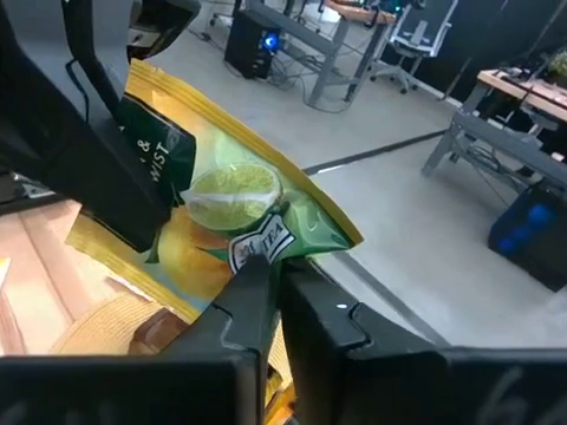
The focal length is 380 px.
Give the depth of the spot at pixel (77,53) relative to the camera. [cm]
11.1 centimetres.
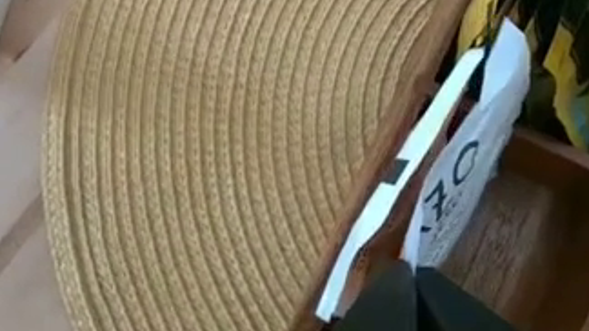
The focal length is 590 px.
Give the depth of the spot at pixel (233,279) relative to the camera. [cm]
20.4 centimetres.
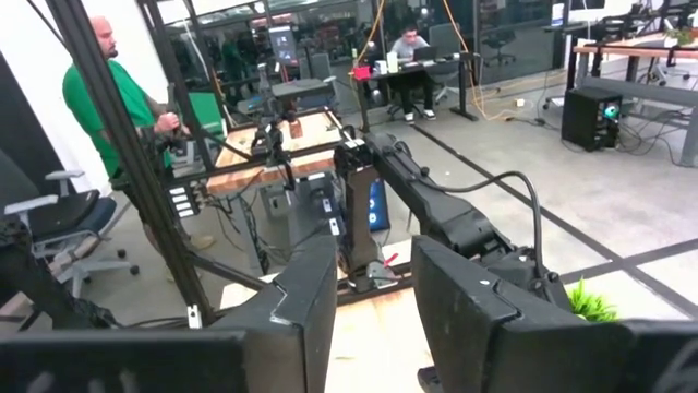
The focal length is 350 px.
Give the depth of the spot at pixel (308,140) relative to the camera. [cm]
205.1 centimetres.
